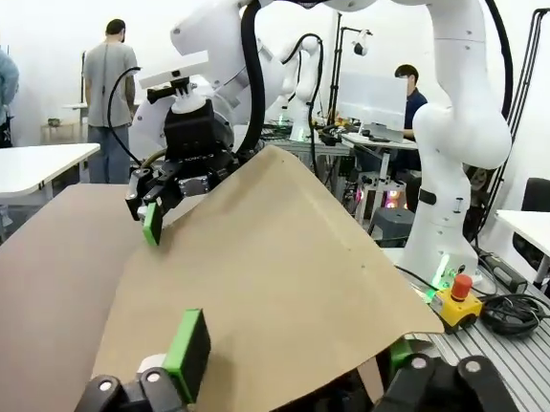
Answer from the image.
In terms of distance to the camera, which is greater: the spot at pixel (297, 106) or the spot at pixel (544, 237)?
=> spot at pixel (297, 106)
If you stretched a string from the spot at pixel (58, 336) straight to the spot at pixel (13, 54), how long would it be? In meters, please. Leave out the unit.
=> 4.64
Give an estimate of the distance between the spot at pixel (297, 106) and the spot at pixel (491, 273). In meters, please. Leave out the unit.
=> 1.87
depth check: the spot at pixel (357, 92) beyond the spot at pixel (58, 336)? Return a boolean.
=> True
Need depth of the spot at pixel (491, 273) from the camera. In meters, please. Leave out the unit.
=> 0.76
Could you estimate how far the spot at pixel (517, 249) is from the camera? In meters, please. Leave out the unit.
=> 1.25
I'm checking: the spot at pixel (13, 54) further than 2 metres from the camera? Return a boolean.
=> True
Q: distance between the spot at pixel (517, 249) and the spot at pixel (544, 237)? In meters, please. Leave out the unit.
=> 0.54
